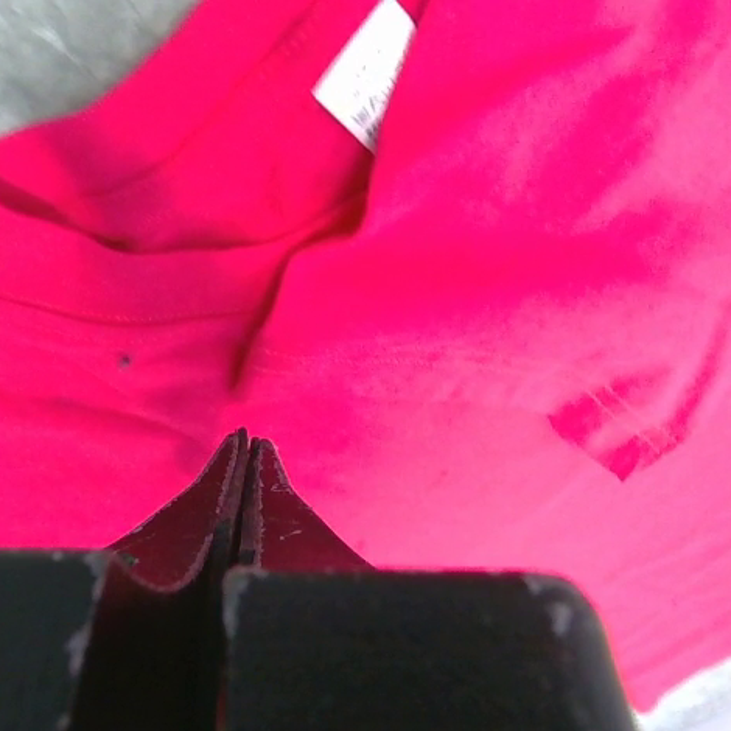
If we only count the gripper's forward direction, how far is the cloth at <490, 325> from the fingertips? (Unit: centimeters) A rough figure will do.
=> 4 centimeters
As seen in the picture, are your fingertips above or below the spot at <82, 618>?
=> above
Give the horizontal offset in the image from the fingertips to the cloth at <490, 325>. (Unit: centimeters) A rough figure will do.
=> right: 7 centimeters
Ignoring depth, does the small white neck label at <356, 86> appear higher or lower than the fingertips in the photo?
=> higher
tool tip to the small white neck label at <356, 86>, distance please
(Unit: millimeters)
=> 86 millimeters
